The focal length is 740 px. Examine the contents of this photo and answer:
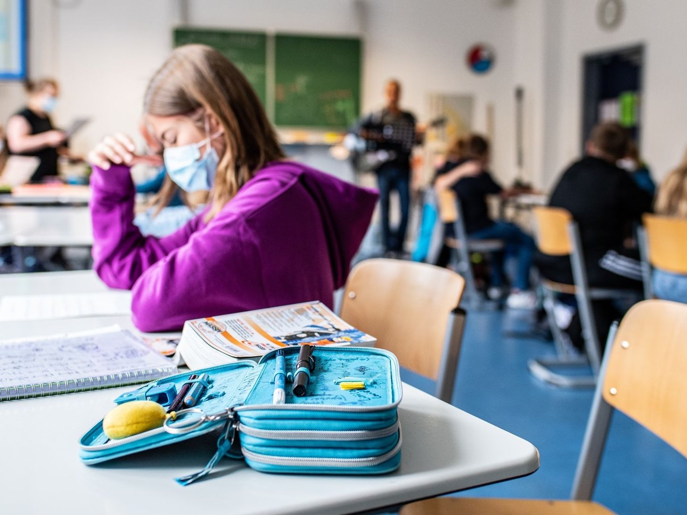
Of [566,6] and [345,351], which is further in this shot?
[566,6]

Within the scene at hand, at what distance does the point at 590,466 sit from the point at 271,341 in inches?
26.6

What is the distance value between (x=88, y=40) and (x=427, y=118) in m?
3.56

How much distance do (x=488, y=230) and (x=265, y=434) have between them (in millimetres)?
4260

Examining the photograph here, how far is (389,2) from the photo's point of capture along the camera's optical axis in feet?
25.7

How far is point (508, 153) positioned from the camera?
829cm

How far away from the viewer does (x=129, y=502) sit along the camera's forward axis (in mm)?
635

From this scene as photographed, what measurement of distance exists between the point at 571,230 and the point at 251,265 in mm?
2125

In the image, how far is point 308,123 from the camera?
25.2 ft

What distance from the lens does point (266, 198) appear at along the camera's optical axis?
4.09 feet

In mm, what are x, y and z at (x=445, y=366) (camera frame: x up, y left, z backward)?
(-193, -180, -1314)

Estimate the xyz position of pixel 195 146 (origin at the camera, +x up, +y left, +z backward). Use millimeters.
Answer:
(217, 290, -1452)

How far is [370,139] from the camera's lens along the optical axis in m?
6.35

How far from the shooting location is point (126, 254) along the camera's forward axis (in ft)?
5.09

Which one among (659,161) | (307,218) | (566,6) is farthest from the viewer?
(566,6)

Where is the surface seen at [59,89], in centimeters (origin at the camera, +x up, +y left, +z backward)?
(161, 271, -705)

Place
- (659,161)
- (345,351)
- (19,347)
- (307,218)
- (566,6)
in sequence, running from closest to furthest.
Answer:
(345,351) < (19,347) < (307,218) < (659,161) < (566,6)

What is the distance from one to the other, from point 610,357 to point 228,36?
677cm

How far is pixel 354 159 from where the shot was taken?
7.22m

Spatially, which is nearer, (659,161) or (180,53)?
(180,53)

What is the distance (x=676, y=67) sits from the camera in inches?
237

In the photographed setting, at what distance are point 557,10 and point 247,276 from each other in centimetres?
717

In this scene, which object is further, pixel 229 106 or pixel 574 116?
pixel 574 116
